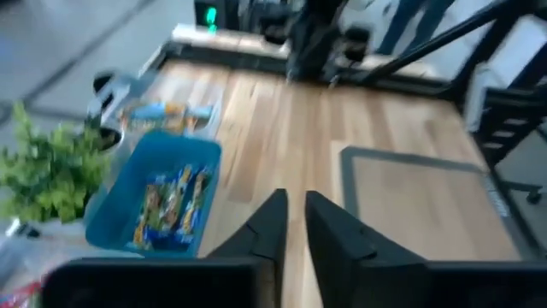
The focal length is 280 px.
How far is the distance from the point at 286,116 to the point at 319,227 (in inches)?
20.94

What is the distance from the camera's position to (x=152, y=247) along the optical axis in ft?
1.22

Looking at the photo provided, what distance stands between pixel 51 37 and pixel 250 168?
276.1cm

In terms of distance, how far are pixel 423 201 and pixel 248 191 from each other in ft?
1.02

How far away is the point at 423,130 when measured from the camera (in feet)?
2.06

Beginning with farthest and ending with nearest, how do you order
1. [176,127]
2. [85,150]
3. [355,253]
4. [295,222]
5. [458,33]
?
1. [458,33]
2. [176,127]
3. [295,222]
4. [85,150]
5. [355,253]

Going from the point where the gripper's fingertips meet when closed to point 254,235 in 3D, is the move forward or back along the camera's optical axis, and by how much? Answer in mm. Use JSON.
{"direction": "back", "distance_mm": 43}

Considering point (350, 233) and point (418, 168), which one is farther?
point (418, 168)

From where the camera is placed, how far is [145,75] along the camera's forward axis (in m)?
0.58

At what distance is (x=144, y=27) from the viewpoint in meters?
2.58

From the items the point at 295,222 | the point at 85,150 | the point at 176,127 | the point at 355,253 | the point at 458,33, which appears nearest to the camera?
the point at 355,253

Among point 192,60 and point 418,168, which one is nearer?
point 418,168

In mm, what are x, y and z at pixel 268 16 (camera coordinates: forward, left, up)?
(477, 12, 243)

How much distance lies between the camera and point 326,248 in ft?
0.26

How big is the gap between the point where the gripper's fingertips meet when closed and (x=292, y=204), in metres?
0.35

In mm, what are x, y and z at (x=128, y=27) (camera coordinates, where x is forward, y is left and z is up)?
(2552, 1371, 1202)

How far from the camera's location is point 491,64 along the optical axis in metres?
0.67

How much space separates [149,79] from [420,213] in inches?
23.20

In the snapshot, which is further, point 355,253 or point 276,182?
point 276,182

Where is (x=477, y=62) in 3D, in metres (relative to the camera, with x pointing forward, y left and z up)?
(0.677, -0.499, 0.235)

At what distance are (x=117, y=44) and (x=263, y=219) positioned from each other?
279.9 centimetres

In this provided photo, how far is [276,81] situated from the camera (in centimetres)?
68.9

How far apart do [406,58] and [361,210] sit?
45.0cm

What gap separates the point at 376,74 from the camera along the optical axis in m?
0.71

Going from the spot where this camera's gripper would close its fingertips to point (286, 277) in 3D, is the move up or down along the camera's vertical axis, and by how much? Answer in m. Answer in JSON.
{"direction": "down", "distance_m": 0.146}

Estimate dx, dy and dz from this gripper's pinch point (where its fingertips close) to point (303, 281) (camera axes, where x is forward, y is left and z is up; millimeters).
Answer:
(268, -28, -152)

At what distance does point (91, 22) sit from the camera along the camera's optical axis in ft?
8.30
